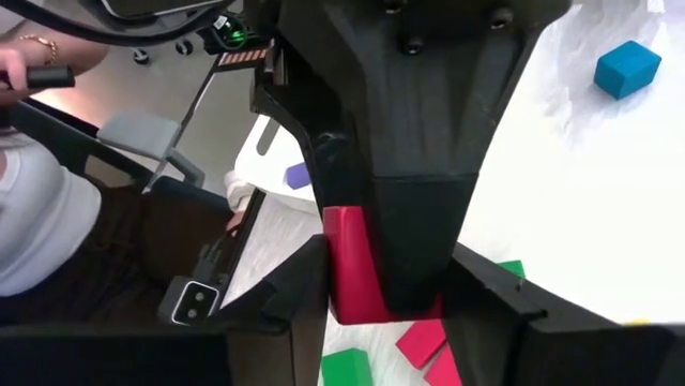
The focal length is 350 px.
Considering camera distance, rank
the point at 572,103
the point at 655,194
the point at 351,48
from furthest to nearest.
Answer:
the point at 572,103
the point at 655,194
the point at 351,48

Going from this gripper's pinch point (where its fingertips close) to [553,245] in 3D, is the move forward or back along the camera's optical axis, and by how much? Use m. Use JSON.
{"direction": "forward", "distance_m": 0.167}

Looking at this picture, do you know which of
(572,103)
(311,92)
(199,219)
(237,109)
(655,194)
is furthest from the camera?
(237,109)

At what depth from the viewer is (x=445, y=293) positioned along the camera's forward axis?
9.0 cm

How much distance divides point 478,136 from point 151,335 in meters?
0.069

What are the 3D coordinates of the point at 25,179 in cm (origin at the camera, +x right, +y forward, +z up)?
(-54.0, 58.9, 2.1)

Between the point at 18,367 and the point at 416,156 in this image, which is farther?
the point at 416,156

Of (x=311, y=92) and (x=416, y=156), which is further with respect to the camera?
(x=311, y=92)

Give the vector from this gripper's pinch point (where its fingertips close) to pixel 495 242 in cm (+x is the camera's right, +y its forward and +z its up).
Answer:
(12.1, 18.7, -2.5)

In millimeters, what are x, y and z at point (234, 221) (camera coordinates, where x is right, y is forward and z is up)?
(-133, 436, -37)

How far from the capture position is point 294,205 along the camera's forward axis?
381 mm

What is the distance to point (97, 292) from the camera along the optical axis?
2.316ft

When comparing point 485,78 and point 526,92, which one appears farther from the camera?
point 526,92

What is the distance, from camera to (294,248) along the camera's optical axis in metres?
0.385

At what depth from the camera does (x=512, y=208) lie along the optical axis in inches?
11.94

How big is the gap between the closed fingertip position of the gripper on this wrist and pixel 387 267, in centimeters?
2.4

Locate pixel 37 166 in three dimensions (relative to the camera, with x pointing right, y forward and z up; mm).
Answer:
(-536, 609, 45)

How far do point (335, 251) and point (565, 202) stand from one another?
10.61 inches

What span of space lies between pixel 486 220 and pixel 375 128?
268mm

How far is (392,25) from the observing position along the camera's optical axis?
69mm

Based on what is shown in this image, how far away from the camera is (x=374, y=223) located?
0.082 meters

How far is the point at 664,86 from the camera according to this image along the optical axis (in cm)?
29.6

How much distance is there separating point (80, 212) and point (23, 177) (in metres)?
0.137

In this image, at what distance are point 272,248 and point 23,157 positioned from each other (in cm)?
51.9

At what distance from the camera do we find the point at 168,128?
77.1cm

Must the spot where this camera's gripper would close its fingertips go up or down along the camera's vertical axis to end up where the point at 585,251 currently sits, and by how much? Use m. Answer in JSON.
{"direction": "down", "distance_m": 0.027}

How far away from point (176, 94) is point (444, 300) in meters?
2.638
